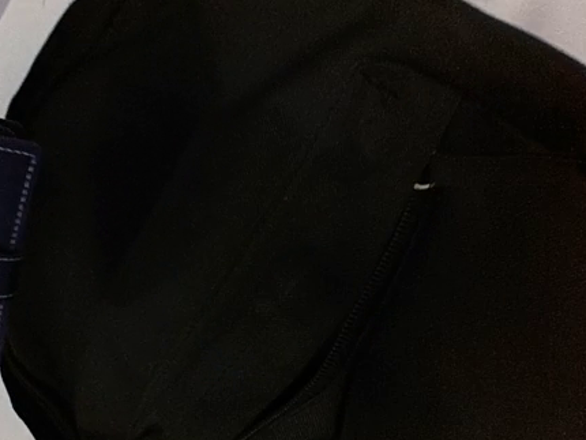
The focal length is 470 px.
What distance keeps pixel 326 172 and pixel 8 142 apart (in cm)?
11.7

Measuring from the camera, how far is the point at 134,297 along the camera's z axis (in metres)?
0.22

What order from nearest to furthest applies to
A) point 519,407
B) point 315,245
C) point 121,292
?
point 519,407, point 315,245, point 121,292

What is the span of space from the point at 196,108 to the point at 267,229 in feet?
0.24

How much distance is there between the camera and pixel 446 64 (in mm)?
157

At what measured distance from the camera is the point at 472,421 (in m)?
0.14

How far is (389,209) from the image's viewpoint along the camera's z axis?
0.501 ft

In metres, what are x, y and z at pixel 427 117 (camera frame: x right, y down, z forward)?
(0.045, -0.034, 0.152)

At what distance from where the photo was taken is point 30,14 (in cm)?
46.4

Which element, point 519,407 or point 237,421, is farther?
point 237,421

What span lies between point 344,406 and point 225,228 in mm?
91

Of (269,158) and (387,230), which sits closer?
(387,230)

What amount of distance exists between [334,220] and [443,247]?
41 millimetres

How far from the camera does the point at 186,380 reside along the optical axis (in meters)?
0.19

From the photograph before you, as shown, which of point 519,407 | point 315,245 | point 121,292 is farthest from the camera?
point 121,292

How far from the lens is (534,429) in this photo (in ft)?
0.43

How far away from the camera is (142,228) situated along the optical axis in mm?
223

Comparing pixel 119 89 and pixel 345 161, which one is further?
pixel 119 89

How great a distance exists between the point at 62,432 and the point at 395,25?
0.28 metres

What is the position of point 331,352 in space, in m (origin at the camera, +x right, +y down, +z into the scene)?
(0.014, 0.046, 0.159)

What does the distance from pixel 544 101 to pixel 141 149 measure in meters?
0.19

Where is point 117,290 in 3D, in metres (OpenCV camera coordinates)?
(-0.089, 0.036, 0.226)

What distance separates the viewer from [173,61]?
0.23m
